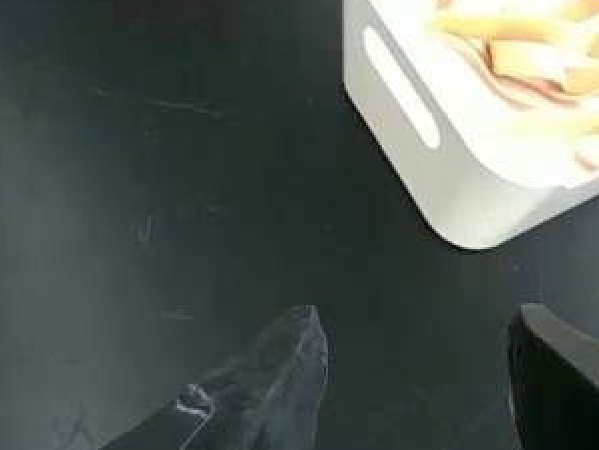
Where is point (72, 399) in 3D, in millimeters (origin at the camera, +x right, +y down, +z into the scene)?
(-87, 67, 259)

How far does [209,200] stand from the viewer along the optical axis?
0.975 ft

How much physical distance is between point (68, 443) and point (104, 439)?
0.042 ft

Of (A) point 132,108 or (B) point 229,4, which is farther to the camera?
(B) point 229,4

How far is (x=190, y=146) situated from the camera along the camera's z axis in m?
0.309

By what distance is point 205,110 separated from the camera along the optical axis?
12.48 inches

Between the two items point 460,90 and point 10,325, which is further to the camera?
point 460,90

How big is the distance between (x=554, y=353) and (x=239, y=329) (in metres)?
0.201

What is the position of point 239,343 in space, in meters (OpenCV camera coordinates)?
(-0.024, 0.049, 0.271)

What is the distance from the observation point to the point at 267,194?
30.0cm

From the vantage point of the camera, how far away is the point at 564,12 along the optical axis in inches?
13.17

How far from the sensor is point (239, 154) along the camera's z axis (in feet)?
1.010

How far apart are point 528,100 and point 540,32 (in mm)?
33

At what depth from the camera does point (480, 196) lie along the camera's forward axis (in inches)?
9.45

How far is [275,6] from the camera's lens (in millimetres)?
347

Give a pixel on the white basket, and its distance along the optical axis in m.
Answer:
[588, 42], 0.313 m

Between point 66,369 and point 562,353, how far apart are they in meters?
0.225
